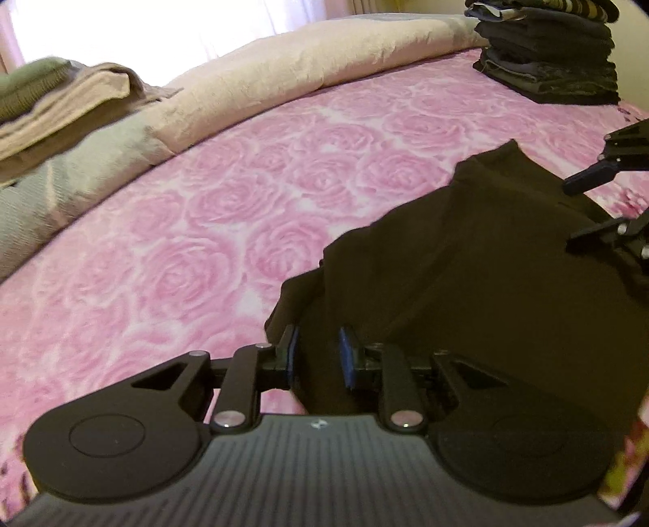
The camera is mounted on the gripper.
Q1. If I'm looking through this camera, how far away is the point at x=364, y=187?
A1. 32.3 centimeters

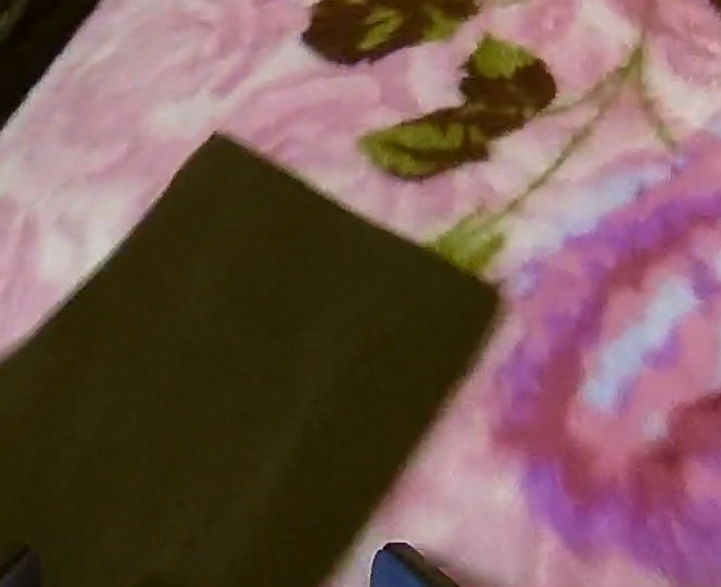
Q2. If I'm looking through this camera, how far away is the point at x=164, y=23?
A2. 33.4 centimeters

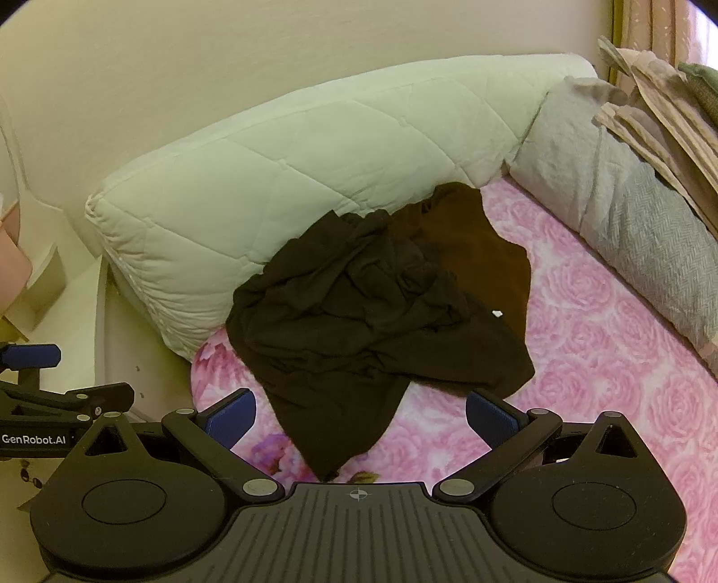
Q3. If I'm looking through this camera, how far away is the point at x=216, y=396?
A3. 47.2 centimeters

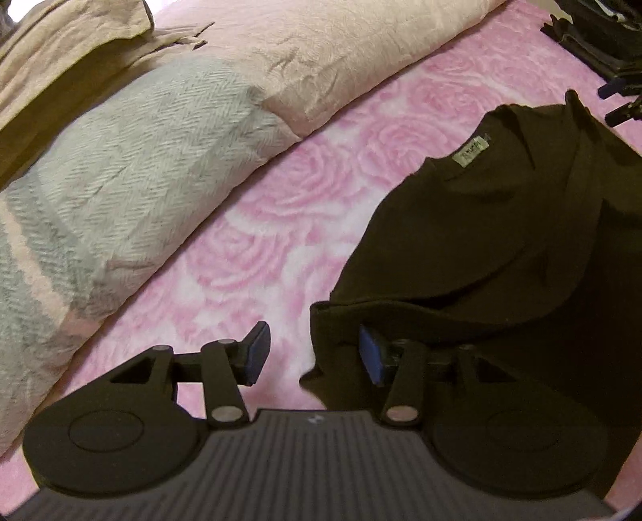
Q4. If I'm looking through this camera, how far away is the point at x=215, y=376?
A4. 7.7 centimeters

